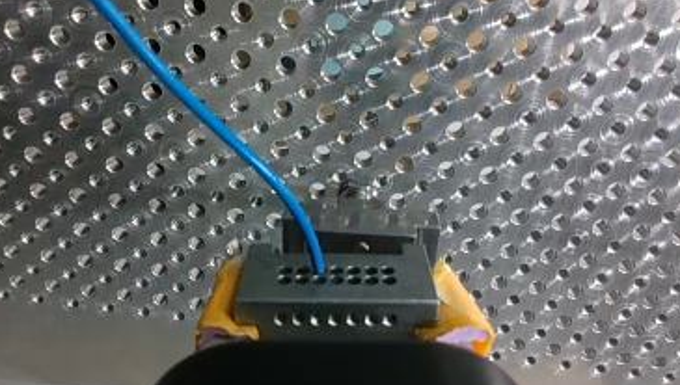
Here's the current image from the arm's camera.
distance camera to point (144, 138) = 0.268 m
distance camera to point (92, 47) = 0.249 m
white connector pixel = Not in the image
dark grey connector visible = Yes
